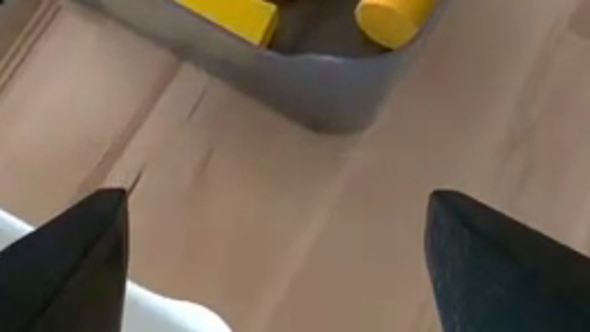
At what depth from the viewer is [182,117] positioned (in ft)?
1.013

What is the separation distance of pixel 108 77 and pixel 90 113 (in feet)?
0.061

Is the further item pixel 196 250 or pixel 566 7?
pixel 566 7

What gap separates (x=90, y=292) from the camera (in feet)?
0.268

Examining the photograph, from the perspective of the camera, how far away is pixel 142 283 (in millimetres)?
284

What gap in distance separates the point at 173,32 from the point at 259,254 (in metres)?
0.096

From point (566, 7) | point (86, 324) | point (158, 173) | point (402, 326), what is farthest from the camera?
point (566, 7)

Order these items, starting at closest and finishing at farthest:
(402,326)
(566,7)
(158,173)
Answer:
(402,326)
(158,173)
(566,7)

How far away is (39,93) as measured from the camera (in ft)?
1.026

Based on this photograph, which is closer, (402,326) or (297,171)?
(402,326)

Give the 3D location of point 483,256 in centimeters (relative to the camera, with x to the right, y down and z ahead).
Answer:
(2.3, 1.1, 9.3)

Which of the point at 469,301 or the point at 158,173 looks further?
the point at 158,173

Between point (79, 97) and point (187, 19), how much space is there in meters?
0.072

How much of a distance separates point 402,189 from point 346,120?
0.036 m

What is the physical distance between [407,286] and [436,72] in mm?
93

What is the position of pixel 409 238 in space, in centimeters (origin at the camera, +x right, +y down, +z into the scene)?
(4.3, 2.8, 29.0)

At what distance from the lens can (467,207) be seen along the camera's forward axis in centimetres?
10.2

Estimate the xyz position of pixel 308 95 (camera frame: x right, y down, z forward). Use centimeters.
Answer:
(0.5, -2.7, 27.2)

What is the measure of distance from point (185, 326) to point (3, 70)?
15.4 centimetres

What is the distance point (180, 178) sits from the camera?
29.9 centimetres

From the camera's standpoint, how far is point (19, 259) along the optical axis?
7.8cm

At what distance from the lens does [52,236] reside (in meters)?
0.084

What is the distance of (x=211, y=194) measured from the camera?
297 mm
